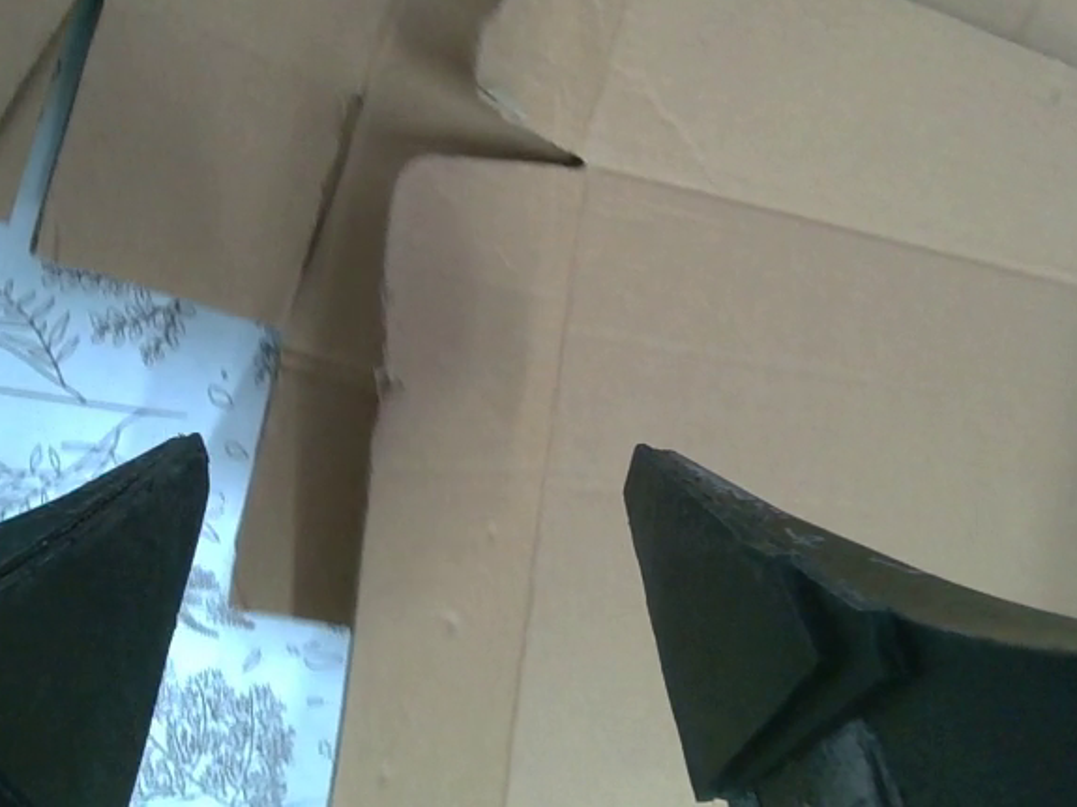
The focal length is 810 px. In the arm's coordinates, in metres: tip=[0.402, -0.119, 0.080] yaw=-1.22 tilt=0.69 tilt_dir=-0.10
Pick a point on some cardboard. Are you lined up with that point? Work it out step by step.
Cardboard: pixel (843, 287)
Spot straight below the gripper: (342, 388)
Error right in the picture ≈ 0.156 m
Error up in the picture ≈ 0.016 m
Picture right, in the arm's axes = (cos(yaw), sin(yaw)) = (cos(-1.22), sin(-1.22)) = (0.344, -0.939)
Picture up, in the arm's axes = (-sin(yaw), cos(yaw)) = (0.939, 0.344)
Move = error right × picture right + error up × picture up = 0.156 × (0.344, -0.939) + 0.016 × (0.939, 0.344) = (0.069, -0.141) m
Target = tip + move = (0.402, -0.119) + (0.069, -0.141) = (0.471, -0.260) m
Distance to move = √(0.069² + (-0.141)²) = 0.157 m
Lined up (within 0.02 m)? 0.157 ≥ 0.02, so no
